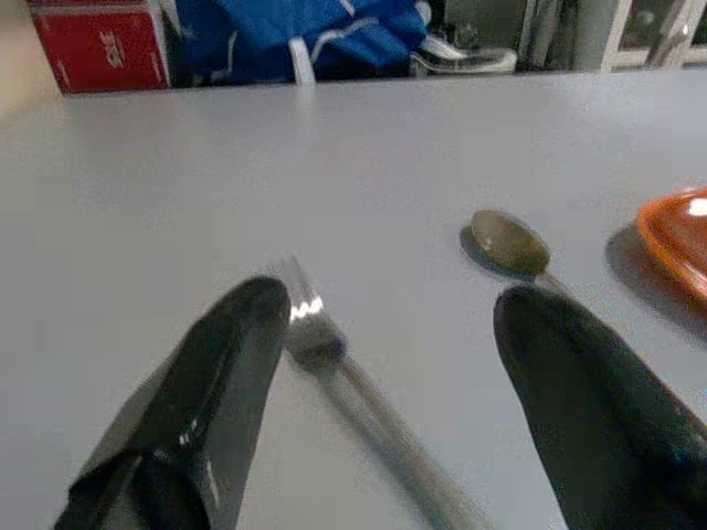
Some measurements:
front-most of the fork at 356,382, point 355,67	fork at 356,382
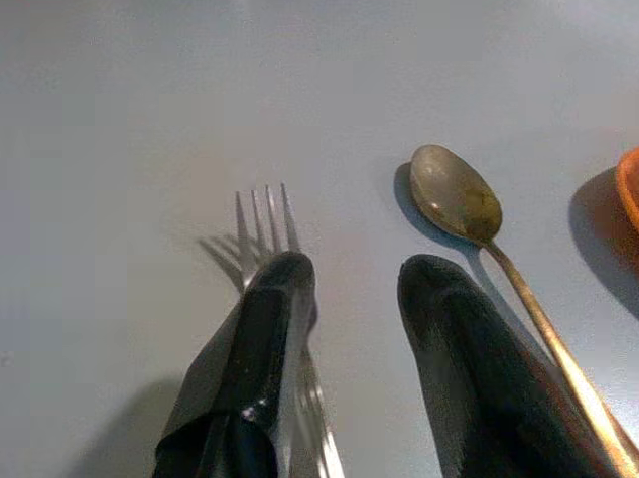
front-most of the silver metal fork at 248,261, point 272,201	silver metal fork at 248,261
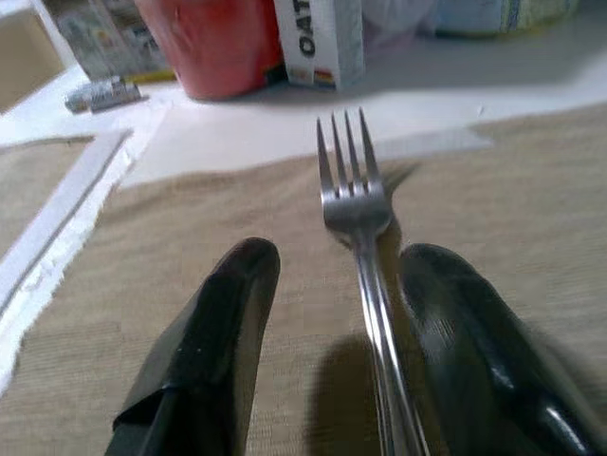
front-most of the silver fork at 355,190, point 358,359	point 358,359
